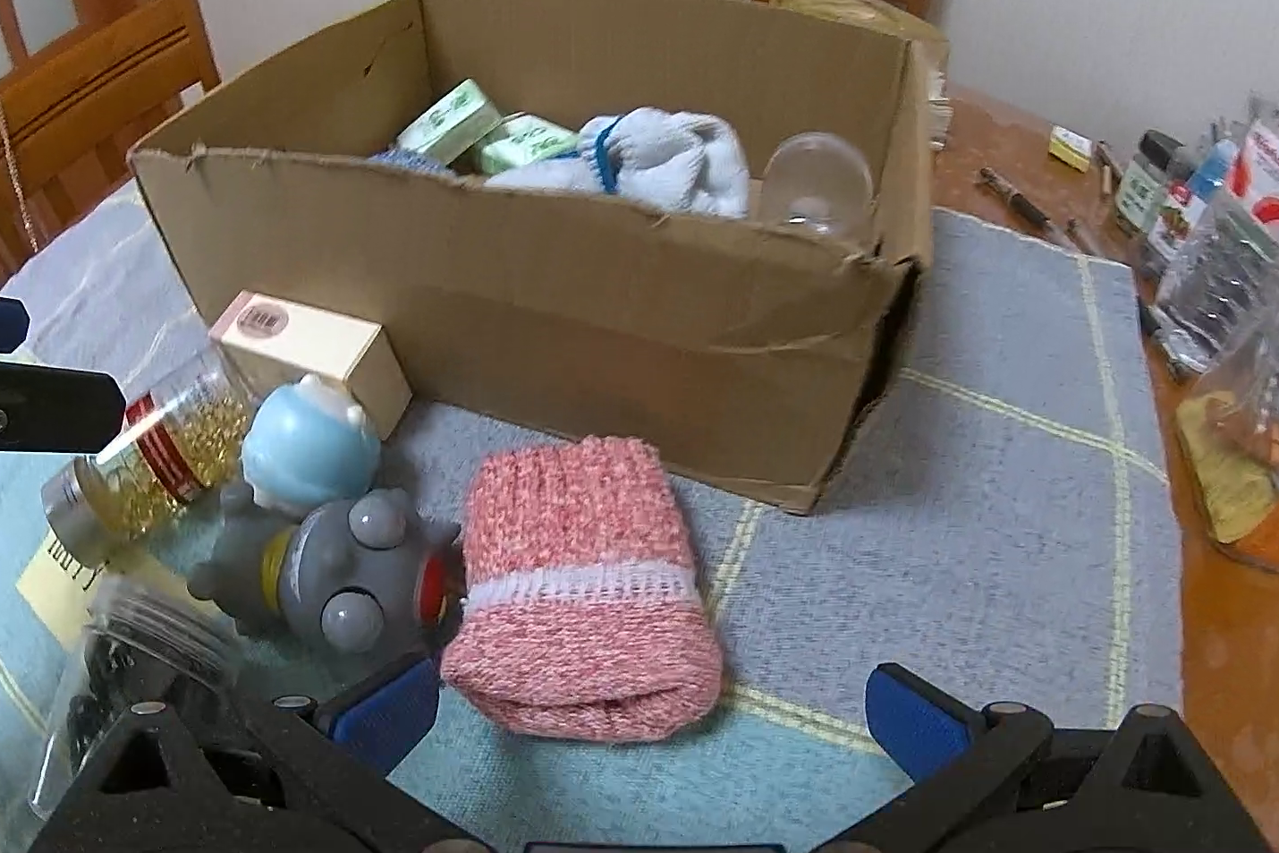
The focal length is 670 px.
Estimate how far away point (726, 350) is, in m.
0.163
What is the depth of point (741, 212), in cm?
23.2
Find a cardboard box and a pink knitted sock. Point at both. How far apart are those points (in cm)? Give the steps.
Cardboard box: pixel (744, 346), depth ≈ 16.0 cm
Pink knitted sock: pixel (585, 633), depth ≈ 15.7 cm
Offset across the image ≈ 8.0 cm
Depth offset = 16.0 − 15.7 = 0.3 cm
Distance = √(offset across the image² + depth offset²) = √(8.0² + 0.3²) = 8.0 cm
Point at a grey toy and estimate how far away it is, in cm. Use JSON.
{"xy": [356, 581], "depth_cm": 16.1}
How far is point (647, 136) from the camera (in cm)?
22.5
